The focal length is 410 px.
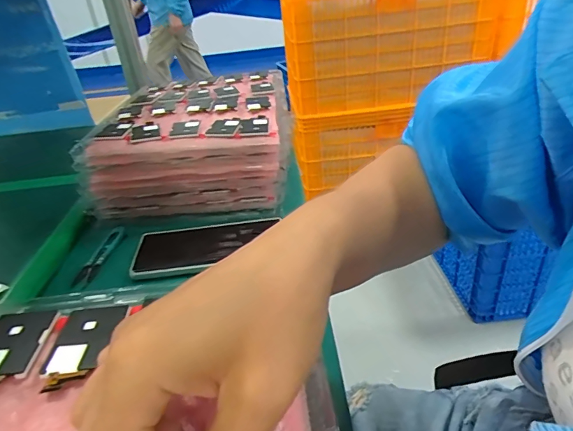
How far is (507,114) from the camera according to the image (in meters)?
0.228

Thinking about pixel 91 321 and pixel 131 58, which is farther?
pixel 131 58

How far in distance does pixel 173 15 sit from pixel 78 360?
2541 mm

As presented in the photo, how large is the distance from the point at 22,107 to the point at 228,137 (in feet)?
2.182

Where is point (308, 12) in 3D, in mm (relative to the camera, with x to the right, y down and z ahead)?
(65, -603, 1228)

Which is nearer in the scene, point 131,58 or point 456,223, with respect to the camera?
point 456,223

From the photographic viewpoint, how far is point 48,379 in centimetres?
21.4

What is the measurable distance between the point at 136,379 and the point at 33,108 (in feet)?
3.178

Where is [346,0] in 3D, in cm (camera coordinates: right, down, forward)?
(17.6, -62.4, 120.2)

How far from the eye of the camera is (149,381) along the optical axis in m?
0.133

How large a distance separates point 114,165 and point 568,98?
17.61 inches

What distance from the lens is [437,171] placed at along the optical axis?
0.897ft

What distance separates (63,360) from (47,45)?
2.714 ft

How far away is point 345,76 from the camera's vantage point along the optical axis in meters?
1.312

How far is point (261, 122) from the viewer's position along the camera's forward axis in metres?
0.516

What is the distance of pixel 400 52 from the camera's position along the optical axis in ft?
4.230

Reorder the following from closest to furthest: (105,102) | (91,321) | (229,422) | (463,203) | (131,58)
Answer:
(229,422) < (91,321) < (463,203) < (131,58) < (105,102)

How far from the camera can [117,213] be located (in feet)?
1.718

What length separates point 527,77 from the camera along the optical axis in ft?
0.726

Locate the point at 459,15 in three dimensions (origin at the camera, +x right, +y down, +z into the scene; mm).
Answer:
(523, -606, 1251)

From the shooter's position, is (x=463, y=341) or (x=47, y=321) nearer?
(x=47, y=321)

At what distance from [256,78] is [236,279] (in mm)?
615

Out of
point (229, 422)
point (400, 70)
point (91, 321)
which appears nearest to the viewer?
point (229, 422)
